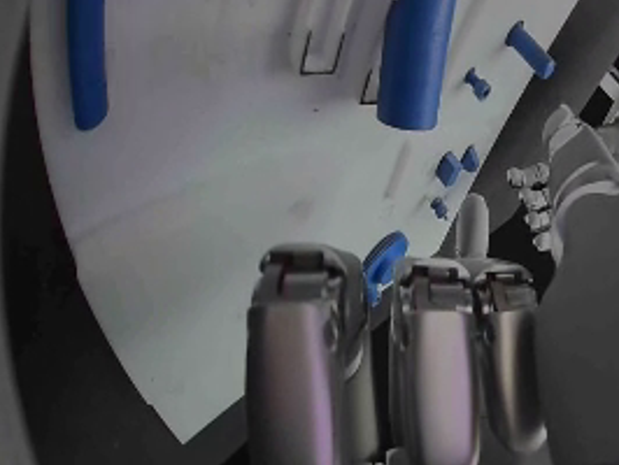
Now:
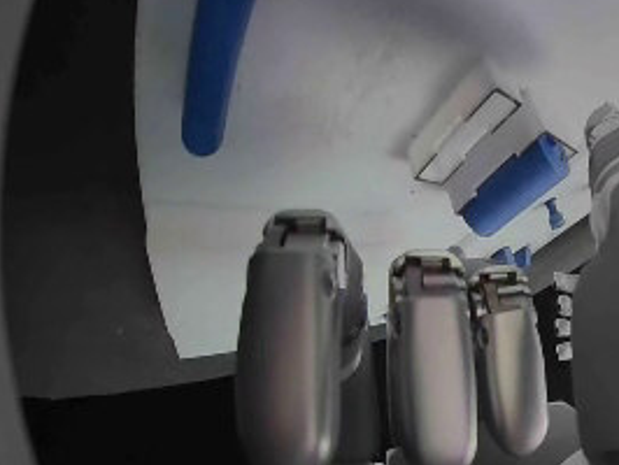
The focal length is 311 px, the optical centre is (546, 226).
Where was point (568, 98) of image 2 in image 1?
out of view
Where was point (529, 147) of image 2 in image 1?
out of view
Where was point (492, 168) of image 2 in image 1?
[376, 28]
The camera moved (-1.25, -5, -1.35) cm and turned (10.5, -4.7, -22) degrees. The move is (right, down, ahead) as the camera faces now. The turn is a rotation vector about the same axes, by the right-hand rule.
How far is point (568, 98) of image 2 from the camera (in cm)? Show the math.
Same point in image 1: out of view, so can't triangulate
Depth by eye: about 16.7 cm
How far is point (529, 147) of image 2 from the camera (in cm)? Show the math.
Same point in image 1: out of view, so can't triangulate
Depth by eye: about 14.8 cm
